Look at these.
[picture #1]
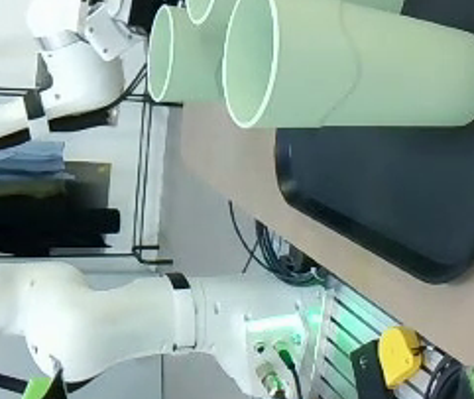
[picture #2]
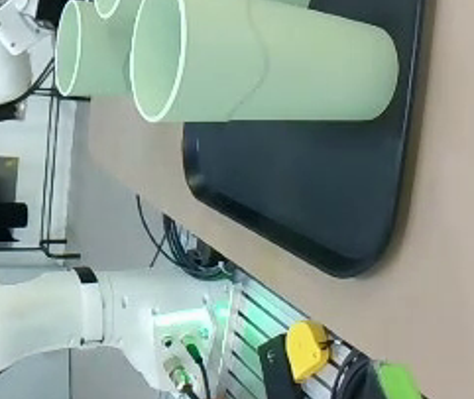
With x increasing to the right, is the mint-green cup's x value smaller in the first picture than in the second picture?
no
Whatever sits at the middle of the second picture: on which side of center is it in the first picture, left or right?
right
